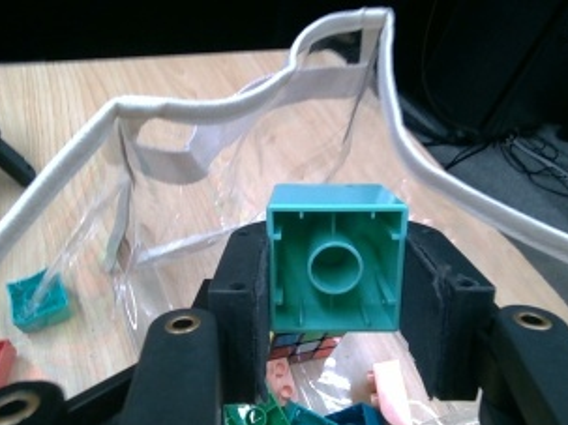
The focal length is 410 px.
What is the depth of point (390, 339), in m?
0.335
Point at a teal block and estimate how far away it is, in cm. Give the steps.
Pixel: (42, 313)
Edge pixels: (30, 277), (46, 326)
Apparent span = sqrt((46 - 30)^2 + (326 - 277)^2) = 52 px
True span ≈ 3.7 cm
Distance = focal length * true span / apparent span = 410 * 3.7 / 52 = 29.2 cm
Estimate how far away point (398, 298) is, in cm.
9.3
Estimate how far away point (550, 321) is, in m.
0.066
